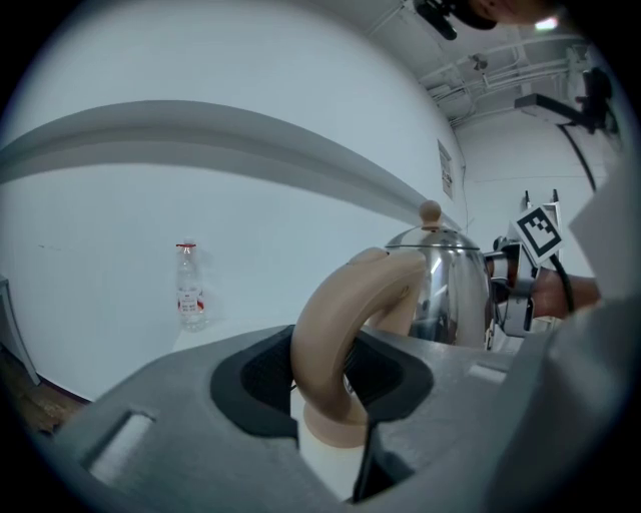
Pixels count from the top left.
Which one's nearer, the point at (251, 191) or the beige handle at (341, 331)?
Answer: beige handle at (341, 331)
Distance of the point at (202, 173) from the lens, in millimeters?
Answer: 407
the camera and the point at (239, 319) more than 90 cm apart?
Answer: No.
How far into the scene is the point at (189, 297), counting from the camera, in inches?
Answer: 15.1
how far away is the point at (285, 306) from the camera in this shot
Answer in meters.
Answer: 0.619
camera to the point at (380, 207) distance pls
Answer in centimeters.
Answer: 82.9
